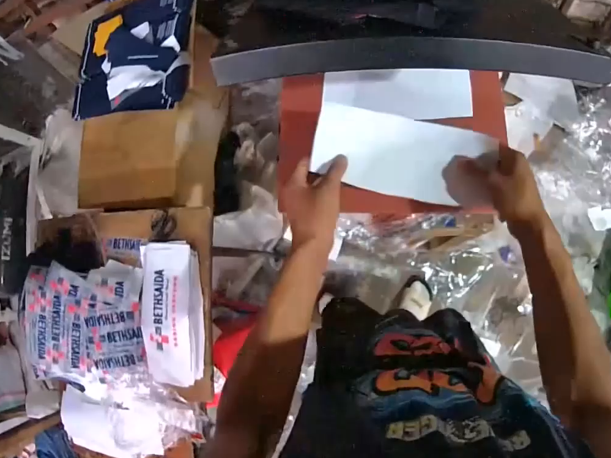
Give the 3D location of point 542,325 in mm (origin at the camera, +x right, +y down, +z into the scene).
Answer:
(274, 110, 363)

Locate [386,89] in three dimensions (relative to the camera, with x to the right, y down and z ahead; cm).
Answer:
(13.2, -24.1, 60.4)

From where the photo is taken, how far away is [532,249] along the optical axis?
0.381m

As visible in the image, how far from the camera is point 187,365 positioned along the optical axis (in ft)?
2.227

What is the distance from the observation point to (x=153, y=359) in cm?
68.9

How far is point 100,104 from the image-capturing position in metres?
0.964

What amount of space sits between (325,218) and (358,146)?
111 mm

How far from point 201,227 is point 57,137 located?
5.237 ft

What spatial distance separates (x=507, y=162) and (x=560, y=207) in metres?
1.129

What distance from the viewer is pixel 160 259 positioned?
0.717m

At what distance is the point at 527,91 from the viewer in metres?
1.293

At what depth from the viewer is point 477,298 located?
1.290 metres

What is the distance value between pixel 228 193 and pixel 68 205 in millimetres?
1006

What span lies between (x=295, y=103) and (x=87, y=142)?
74.4 centimetres

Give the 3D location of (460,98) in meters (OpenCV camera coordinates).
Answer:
(0.255, -0.228, 0.574)

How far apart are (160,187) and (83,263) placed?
29.2 cm

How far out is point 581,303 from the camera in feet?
1.060

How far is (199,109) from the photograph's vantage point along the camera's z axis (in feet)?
4.096
